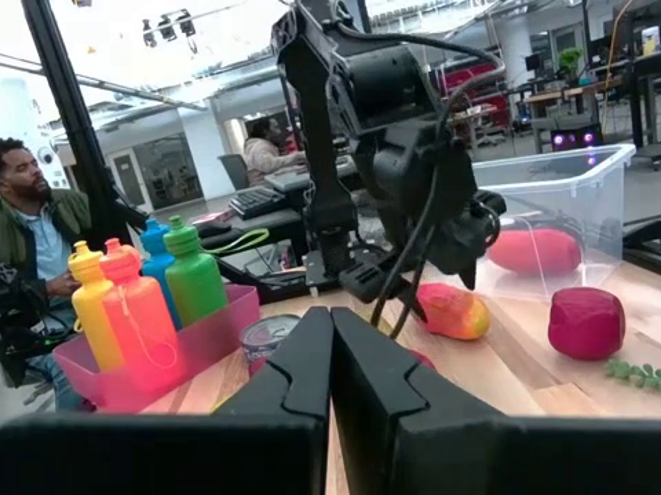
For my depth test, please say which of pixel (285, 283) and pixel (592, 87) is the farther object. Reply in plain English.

pixel (592, 87)

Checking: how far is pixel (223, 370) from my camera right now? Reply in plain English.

57.4 centimeters or so.

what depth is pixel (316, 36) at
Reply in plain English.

Approximately 47.1 centimeters.

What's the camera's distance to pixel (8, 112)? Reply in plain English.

Pixel (8, 112) sits about 353.6 centimeters away.

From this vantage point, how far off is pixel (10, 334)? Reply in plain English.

It's about 79.0 centimeters away.

